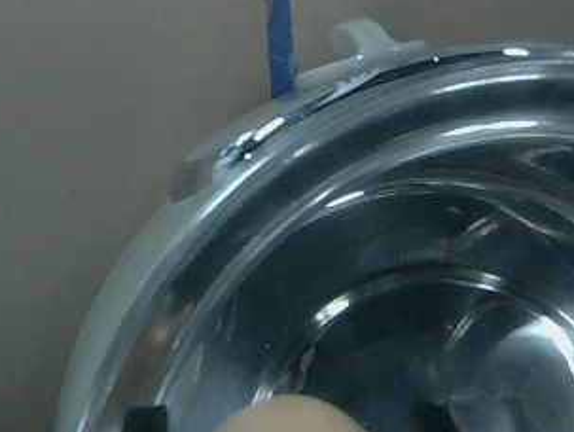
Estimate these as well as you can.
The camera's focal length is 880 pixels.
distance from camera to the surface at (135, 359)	7.7 inches
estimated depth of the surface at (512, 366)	12.1 inches
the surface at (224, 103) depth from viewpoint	13.0 inches
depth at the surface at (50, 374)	12.4 inches
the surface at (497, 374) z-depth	12.0 inches
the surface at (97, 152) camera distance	12.6 inches
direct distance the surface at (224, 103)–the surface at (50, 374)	4.6 inches
